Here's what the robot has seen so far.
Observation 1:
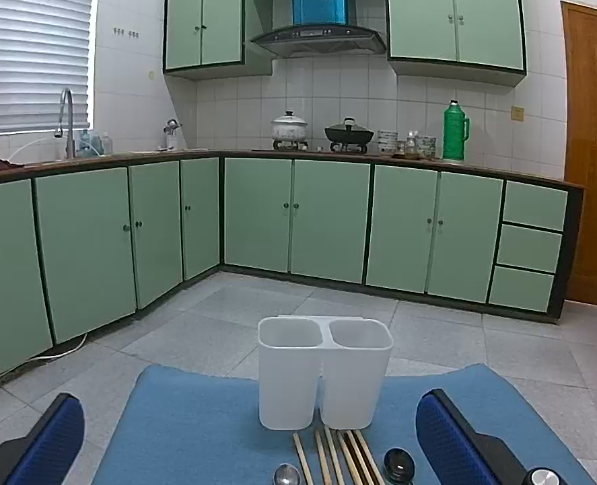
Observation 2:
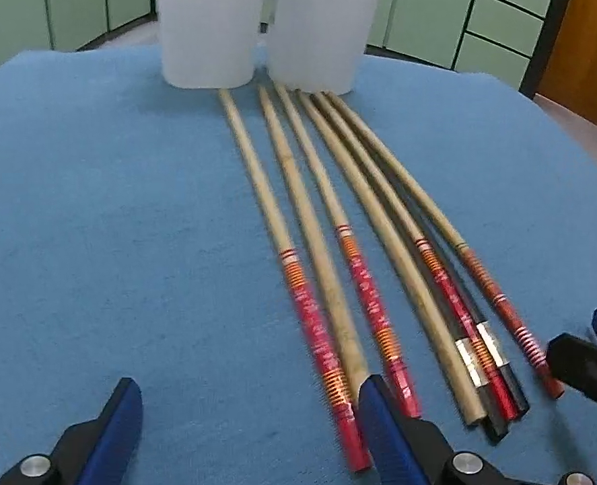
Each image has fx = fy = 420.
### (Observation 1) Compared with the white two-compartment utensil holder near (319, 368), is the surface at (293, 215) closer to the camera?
Nope.

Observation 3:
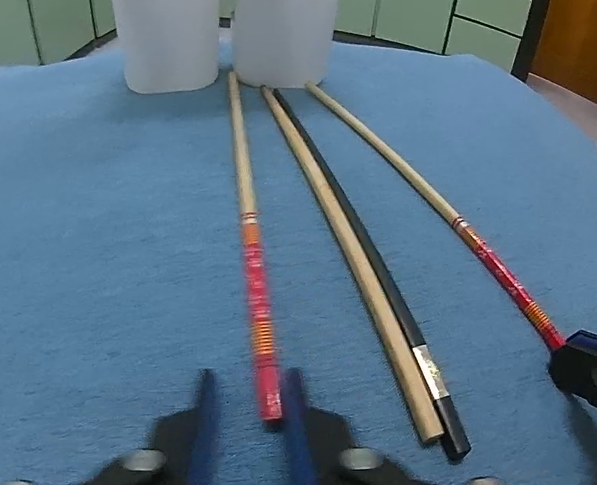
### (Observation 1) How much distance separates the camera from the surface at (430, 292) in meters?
2.3

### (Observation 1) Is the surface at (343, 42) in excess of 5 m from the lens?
Nope.

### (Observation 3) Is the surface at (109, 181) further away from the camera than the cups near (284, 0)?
Nope.

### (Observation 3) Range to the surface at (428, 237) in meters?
0.2

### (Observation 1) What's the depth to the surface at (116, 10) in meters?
2.1

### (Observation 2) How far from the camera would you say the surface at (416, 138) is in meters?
0.3

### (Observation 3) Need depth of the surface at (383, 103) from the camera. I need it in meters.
0.3

